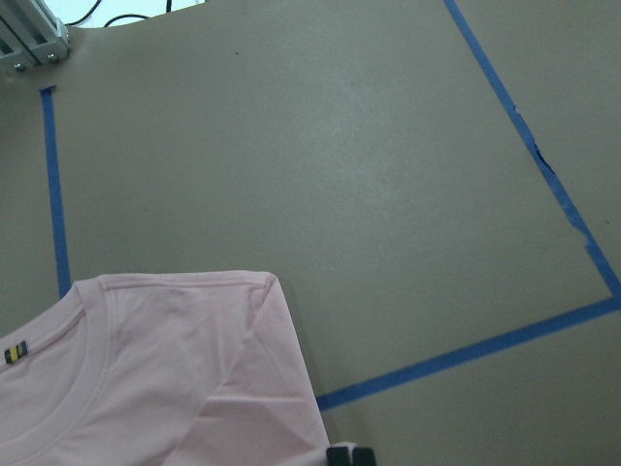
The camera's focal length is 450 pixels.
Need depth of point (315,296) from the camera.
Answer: 13in.
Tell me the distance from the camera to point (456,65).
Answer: 16in.
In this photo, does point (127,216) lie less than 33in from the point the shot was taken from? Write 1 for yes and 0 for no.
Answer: 1
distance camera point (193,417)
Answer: 12in.
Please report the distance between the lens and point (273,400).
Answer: 12in.
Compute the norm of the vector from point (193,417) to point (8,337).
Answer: 6in.
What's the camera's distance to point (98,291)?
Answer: 14in.
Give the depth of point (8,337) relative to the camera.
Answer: 13in.
